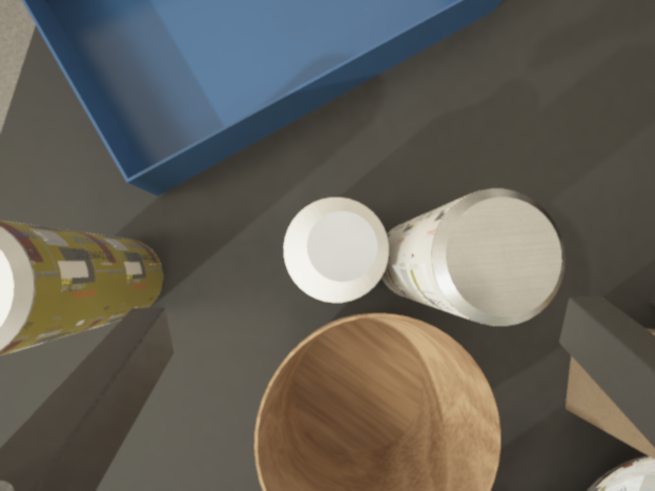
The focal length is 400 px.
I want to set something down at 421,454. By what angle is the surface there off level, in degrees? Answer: 78
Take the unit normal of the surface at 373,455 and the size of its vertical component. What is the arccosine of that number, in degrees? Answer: 76
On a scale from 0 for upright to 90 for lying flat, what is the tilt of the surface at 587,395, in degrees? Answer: 0
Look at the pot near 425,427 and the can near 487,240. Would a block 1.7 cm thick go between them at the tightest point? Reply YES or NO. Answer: NO
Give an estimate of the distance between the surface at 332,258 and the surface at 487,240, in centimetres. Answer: 6.1
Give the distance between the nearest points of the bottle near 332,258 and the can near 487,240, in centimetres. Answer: 0.6
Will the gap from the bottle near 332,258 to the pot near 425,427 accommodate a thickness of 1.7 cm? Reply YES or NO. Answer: NO
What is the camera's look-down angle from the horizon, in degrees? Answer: 86
